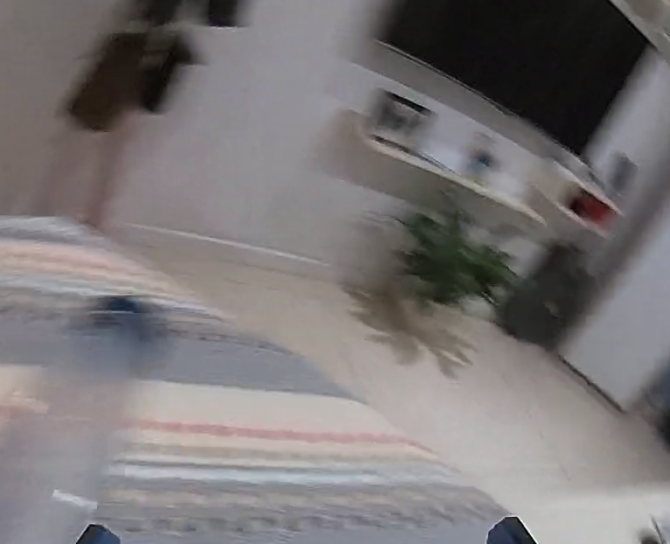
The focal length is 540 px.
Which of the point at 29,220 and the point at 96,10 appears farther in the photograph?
the point at 96,10

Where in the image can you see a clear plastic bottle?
(67, 440)

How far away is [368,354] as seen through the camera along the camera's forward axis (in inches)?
70.44

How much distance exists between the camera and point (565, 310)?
8.225 ft

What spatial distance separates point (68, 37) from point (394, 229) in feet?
4.382

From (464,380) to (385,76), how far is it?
1121 millimetres

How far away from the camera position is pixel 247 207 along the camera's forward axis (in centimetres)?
182.6

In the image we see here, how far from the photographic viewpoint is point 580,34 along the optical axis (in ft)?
5.637

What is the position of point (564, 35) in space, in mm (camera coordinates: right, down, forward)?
(823, -901, 1709)

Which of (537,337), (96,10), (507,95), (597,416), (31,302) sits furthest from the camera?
(537,337)

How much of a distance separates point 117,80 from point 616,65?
5.853ft

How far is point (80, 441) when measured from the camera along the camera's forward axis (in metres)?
0.216

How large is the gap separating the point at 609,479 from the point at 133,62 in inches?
85.03

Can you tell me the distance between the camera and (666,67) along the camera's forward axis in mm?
1992

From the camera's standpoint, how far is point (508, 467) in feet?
5.314

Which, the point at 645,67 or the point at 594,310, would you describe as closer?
the point at 645,67

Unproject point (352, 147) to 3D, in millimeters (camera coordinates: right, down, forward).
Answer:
(63, -431, 1821)

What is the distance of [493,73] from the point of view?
1.733m
